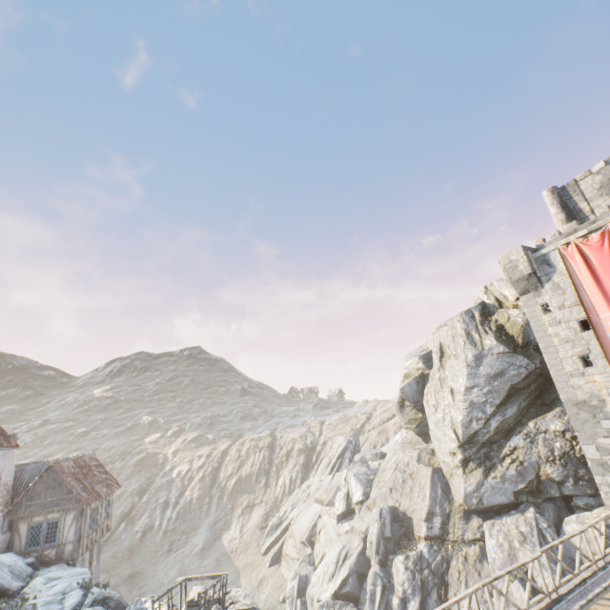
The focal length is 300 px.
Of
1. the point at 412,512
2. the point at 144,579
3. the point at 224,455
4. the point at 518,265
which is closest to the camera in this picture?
the point at 518,265

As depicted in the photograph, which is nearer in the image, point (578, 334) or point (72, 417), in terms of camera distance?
point (578, 334)

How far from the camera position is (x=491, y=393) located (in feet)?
70.3

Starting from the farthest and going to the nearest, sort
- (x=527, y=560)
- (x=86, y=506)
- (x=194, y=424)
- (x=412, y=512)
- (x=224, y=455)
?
1. (x=194, y=424)
2. (x=224, y=455)
3. (x=412, y=512)
4. (x=86, y=506)
5. (x=527, y=560)

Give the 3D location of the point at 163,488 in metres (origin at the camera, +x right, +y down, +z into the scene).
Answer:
(-22.68, 29.40, 48.88)

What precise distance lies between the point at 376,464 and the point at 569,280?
26760 millimetres

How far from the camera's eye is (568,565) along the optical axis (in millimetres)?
16484

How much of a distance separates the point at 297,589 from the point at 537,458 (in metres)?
23.5

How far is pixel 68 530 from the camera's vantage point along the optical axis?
19828 millimetres

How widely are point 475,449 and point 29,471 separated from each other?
1267 inches

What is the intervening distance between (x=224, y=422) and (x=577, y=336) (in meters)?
75.7

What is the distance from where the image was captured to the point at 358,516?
95.7 feet

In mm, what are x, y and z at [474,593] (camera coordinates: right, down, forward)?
(4698, 8006, 8469)

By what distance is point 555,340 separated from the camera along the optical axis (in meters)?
17.9

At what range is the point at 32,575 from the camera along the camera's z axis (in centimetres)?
1692

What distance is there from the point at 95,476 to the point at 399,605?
2438cm

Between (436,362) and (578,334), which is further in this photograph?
(436,362)

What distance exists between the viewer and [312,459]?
5356cm

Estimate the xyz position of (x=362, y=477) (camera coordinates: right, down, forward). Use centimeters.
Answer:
(620, 1849, 3278)

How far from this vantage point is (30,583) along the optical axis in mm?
15547

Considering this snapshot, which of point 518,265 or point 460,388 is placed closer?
point 518,265

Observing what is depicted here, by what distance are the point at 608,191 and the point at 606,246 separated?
739 centimetres

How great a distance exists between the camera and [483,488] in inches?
817
